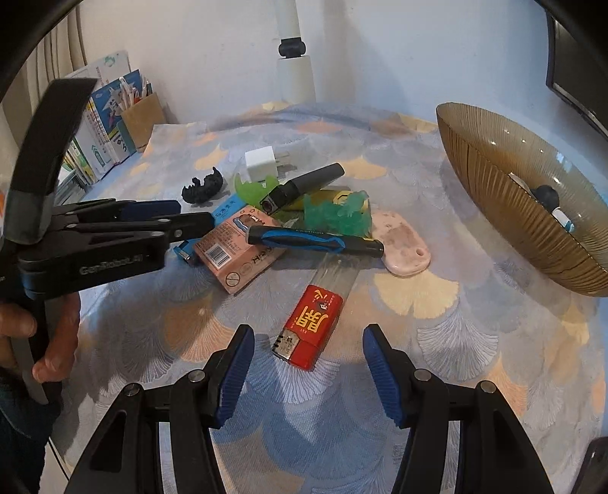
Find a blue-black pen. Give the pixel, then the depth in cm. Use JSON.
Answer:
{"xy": [312, 241], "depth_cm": 13.8}

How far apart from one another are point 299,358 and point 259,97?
0.437 metres

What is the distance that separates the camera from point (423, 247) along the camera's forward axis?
146mm

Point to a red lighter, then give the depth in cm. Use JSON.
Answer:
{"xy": [307, 326], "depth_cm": 12.1}

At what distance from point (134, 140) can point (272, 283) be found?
53.0 centimetres

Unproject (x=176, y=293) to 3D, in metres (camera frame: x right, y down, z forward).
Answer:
(-0.096, 0.018, 0.154)

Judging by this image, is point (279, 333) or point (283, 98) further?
point (283, 98)

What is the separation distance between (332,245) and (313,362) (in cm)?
6.8

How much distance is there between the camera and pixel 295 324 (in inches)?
4.81

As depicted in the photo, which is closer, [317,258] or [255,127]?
[317,258]

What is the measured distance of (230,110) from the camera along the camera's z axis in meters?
0.377

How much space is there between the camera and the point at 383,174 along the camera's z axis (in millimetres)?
213

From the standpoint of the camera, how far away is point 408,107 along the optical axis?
0.283 m

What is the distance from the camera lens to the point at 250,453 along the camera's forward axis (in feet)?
0.295

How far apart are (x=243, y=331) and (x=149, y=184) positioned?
299mm

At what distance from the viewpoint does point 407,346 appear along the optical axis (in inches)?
4.57

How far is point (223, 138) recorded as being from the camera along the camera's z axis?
0.938 ft

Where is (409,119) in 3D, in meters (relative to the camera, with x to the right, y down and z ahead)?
(0.139, -0.201, 0.248)

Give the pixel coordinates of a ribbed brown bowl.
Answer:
[512,212]

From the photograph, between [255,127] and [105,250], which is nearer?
[105,250]
